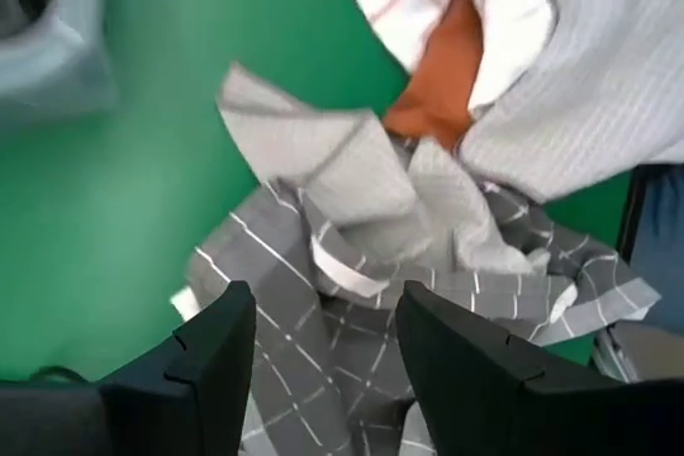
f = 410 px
Prompt: Quick check: fingertips to the orange cloth at 427,113, along the approach axis, how far in m?
Response: about 0.213 metres

Prompt: I need to center on the orange cloth at 427,113. Shift left or right?
Response: right

Prompt: Do the fingers need to come up or go down in the wrist cam's view to aim at the orange cloth at 427,113?
Response: up

